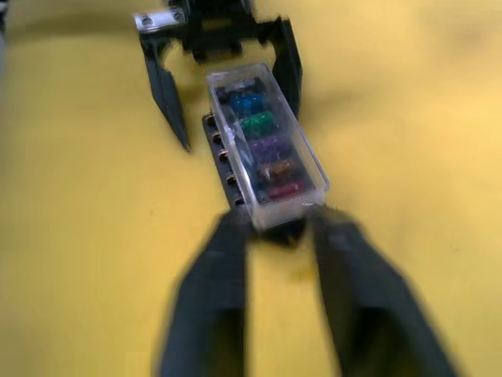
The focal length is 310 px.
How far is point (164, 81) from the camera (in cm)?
20.4
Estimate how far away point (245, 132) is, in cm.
18.6
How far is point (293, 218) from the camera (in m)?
0.172
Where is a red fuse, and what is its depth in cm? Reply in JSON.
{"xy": [285, 192], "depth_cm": 16.8}
